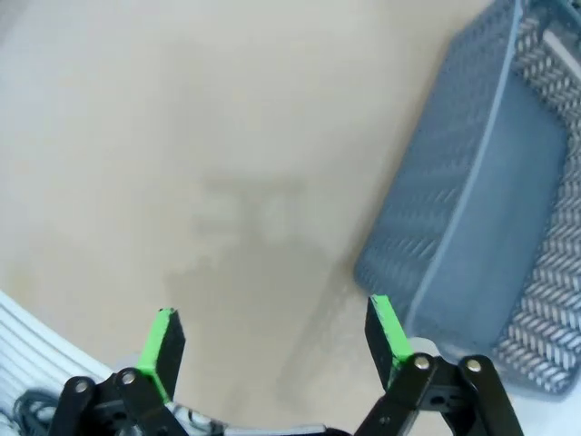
Comparing how far the spot at <260, 78> and the spot at <398, 274> are from the camera, the nearer is the spot at <398, 274>.
The depth of the spot at <477, 304> is 29.7 centimeters.
The range from the camera to the spot at <473, 373> is 8.3 centimeters.
In camera coordinates, the spot at <49, 43> has a depth of 23.1 centimeters.
In this image, the depth of the spot at <271, 64> is roughly 26.0 centimeters.
The distance between the lens and the spot at <284, 26> is 25.7 centimeters.
